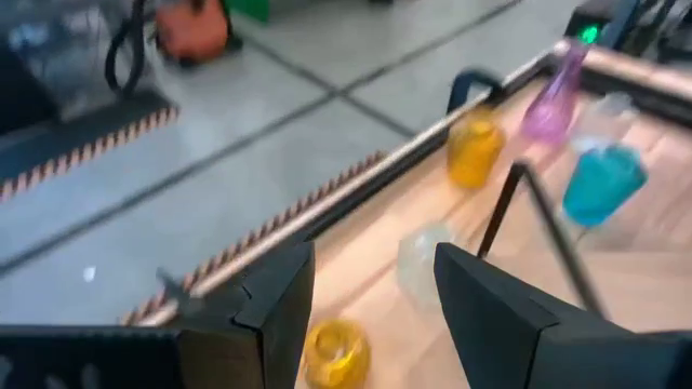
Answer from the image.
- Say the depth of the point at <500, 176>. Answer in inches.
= 20.3
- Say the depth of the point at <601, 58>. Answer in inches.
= 28.2
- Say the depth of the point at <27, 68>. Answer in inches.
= 80.3
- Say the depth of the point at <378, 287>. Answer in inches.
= 15.9
